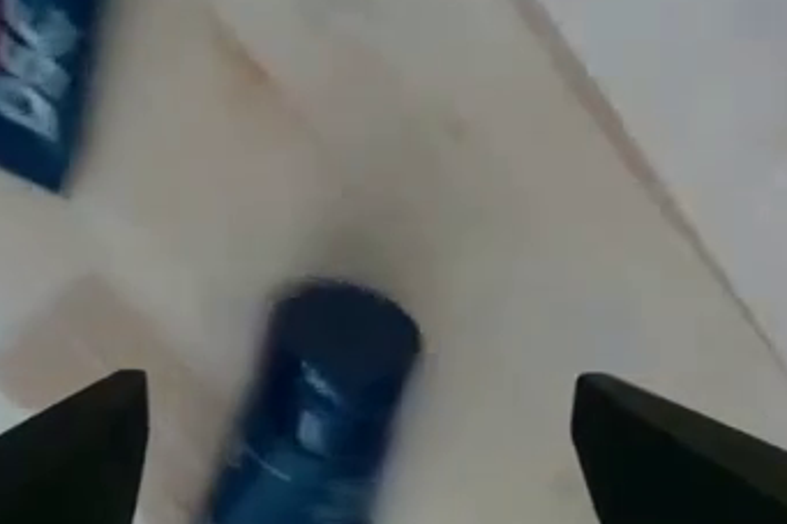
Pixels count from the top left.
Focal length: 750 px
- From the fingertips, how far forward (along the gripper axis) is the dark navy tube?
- approximately 2.0 cm
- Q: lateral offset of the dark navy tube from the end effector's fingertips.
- left 0.8 cm
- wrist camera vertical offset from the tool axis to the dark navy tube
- down 2.3 cm
